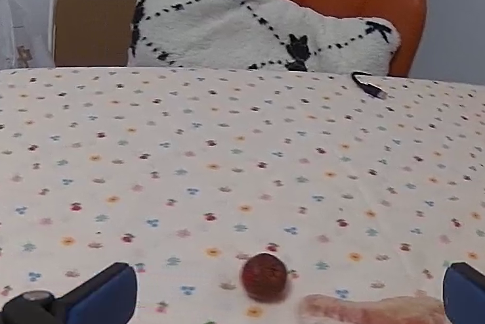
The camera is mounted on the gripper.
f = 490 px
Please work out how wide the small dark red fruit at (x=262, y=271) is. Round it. 1 in
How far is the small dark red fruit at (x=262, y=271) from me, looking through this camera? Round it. 10 in
